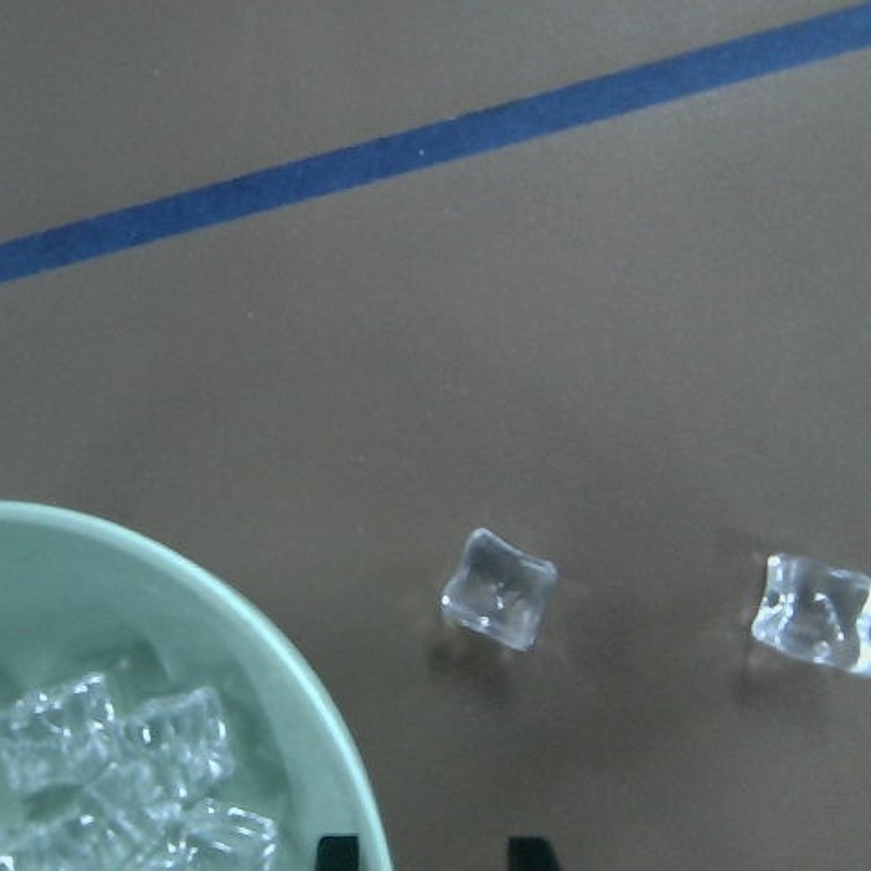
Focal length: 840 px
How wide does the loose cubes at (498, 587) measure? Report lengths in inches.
About 0.8 inches
